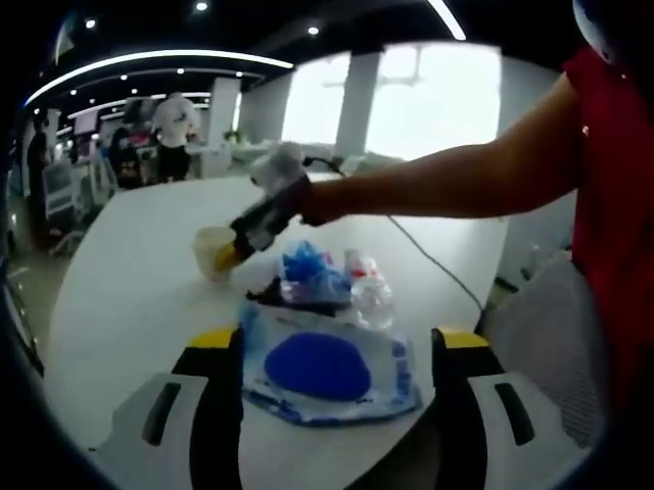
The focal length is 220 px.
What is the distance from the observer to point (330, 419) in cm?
15.3

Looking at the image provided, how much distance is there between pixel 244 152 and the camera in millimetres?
3061

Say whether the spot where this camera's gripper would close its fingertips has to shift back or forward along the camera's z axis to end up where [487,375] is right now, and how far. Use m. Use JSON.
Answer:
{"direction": "back", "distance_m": 0.066}

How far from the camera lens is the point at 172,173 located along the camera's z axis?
2.049 metres

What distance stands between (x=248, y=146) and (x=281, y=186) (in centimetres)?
343.1

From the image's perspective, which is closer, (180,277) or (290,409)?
(290,409)

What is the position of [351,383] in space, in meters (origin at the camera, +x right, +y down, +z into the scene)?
(0.016, 0.150, 0.190)

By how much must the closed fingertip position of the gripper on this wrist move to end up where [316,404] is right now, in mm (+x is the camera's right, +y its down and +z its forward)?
(-16, 111, 42)

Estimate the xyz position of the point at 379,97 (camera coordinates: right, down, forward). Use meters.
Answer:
(0.625, -2.031, 2.568)

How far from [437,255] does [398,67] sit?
118.55 inches

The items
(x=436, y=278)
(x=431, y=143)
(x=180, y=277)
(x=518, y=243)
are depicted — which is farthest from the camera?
(x=431, y=143)

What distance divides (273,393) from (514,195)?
321 mm

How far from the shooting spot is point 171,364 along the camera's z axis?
16.1cm

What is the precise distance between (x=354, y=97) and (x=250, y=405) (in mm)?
3616

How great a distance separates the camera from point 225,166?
9.212 ft

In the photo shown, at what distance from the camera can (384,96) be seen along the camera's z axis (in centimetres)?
251.0

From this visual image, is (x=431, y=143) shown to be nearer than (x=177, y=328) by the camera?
No

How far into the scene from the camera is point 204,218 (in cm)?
51.8

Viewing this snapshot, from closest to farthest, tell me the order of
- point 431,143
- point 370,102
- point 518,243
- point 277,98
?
point 518,243 → point 431,143 → point 370,102 → point 277,98

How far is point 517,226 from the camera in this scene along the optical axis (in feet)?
5.238

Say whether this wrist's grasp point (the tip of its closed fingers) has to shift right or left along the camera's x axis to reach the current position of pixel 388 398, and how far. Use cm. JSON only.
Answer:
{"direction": "right", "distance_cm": 5.7}

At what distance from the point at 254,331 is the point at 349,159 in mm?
1540

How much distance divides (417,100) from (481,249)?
2463 mm

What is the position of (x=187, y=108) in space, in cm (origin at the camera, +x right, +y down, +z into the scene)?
(-176.4, -156.3, 177.2)

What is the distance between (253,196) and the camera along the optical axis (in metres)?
0.758

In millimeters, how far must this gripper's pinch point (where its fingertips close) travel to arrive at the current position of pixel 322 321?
137

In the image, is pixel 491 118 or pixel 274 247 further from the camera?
pixel 491 118
